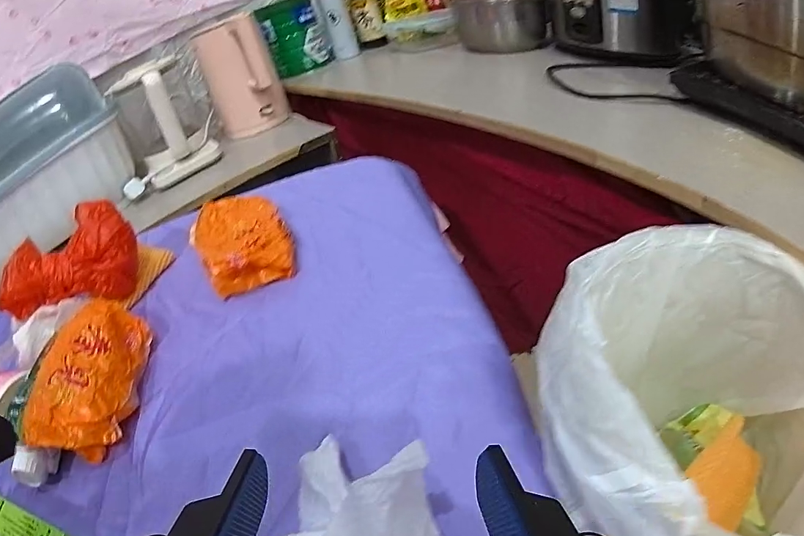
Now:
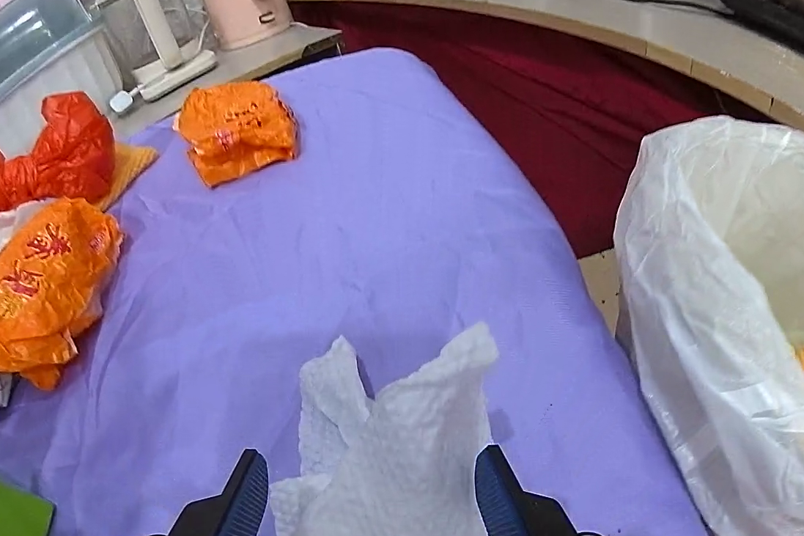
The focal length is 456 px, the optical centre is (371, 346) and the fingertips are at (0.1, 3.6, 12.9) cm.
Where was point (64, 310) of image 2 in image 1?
[111, 401]
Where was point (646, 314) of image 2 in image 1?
[546, 419]
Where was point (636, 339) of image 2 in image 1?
[544, 434]
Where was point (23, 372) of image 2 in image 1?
[77, 449]
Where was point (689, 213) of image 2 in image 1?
[583, 339]
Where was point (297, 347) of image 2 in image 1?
[297, 441]
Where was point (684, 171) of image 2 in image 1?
[601, 292]
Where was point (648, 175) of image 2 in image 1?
[563, 304]
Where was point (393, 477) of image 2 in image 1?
[358, 534]
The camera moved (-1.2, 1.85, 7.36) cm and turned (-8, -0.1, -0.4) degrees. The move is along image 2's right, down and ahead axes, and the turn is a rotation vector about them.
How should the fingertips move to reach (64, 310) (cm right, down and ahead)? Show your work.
Match in image 1: (111, 401)
Lens distortion: too large to triangulate
Estimated depth ≈ 21.6 cm
Right of the camera ≈ -17.5 cm
Down from the camera ≈ -2.1 cm
Offset = (right, down, depth) − fingertips = (-17.5, -2.1, 21.6) − (0.1, 3.6, 12.9) = (-17.6, -5.7, 8.7) cm
If I closed now, would that point be between the fingertips? no
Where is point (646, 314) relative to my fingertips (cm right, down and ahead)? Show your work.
Match in image 1: (546, 419)
Lens distortion: too large to triangulate
Estimated depth ≈ 14.2 cm
Right of the camera ≈ 9.9 cm
Down from the camera ≈ -1.1 cm
Offset = (right, down, depth) − fingertips = (9.9, -1.1, 14.2) − (0.1, 3.6, 12.9) = (9.8, -4.7, 1.3) cm
If I closed now, would that point be between the fingertips? no
